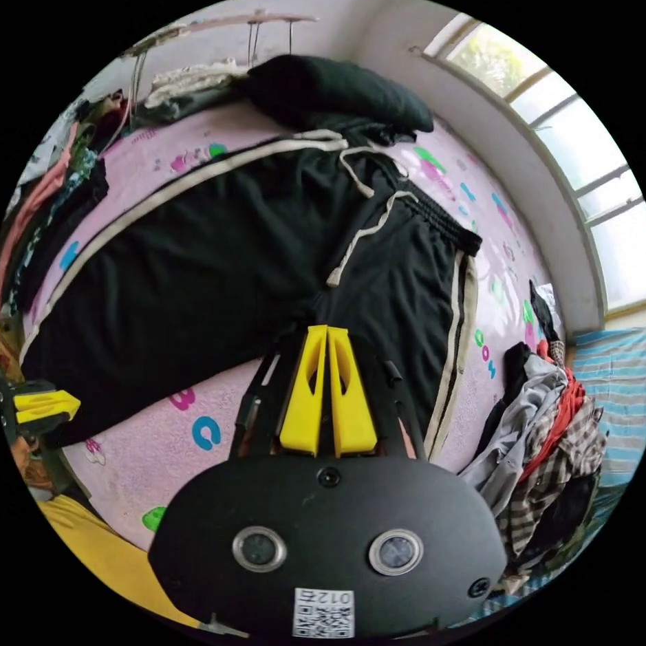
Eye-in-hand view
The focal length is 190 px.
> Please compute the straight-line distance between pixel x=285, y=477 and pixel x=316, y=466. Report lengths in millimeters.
It's about 9 millimeters.
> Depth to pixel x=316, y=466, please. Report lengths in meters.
Roughly 0.046 meters.
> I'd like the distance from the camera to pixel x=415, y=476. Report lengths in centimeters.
Pixel x=415, y=476 sits about 4.1 centimeters away.
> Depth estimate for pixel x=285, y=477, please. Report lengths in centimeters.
Looks like 4.3 centimeters.
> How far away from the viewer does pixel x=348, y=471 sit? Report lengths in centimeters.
Depth: 4.4 centimeters.
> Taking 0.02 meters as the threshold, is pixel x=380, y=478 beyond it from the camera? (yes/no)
yes
